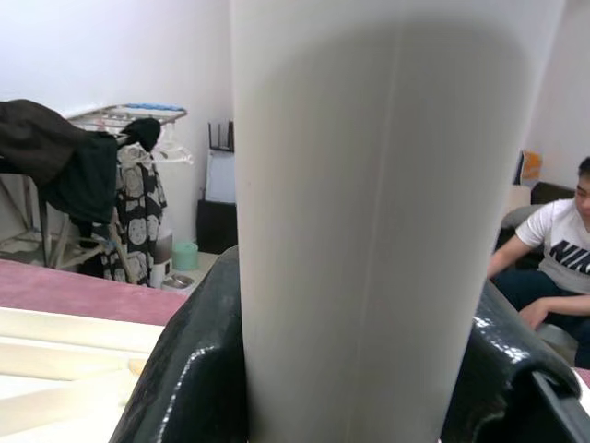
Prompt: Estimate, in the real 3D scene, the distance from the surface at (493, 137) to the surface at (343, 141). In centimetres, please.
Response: 2.6 cm

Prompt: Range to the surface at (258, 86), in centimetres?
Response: 6.6 cm

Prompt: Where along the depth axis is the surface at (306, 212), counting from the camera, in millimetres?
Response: 68 mm

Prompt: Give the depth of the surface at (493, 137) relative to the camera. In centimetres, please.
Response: 6.5 cm

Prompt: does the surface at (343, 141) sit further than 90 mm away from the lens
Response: no

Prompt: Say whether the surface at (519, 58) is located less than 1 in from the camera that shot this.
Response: no

